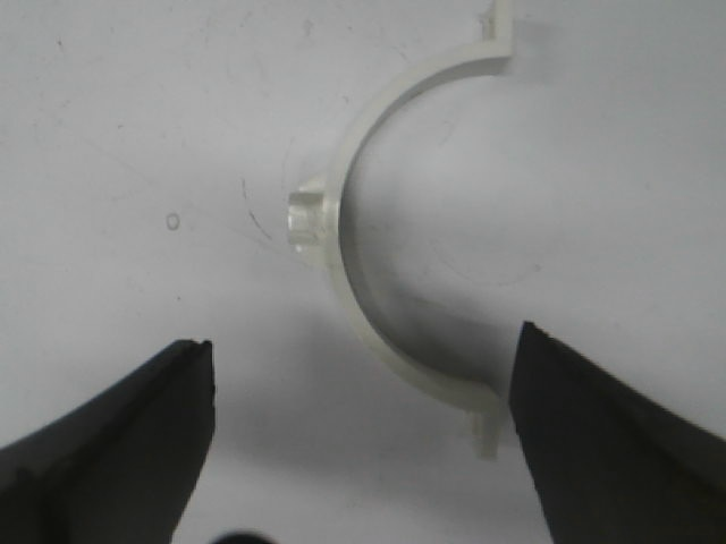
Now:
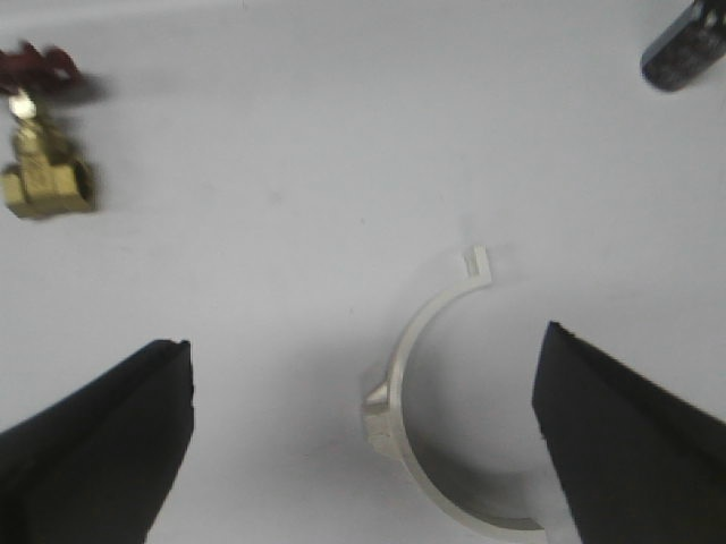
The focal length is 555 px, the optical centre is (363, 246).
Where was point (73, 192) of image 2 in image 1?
out of view
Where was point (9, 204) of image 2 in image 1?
out of view
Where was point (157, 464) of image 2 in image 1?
on the gripper
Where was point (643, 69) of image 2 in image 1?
out of view
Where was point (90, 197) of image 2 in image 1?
out of view
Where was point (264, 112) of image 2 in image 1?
out of view
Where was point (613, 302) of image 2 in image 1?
out of view
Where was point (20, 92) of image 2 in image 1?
out of view
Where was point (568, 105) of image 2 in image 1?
out of view
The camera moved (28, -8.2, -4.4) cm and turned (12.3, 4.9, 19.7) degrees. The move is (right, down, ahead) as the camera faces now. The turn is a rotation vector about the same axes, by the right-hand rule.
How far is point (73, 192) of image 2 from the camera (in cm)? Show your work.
Match in image 1: out of view, so can't triangulate
Estimated depth ≈ 26.1 cm
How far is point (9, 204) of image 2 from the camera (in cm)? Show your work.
Match in image 1: out of view, so can't triangulate
Estimated depth ≈ 25.9 cm
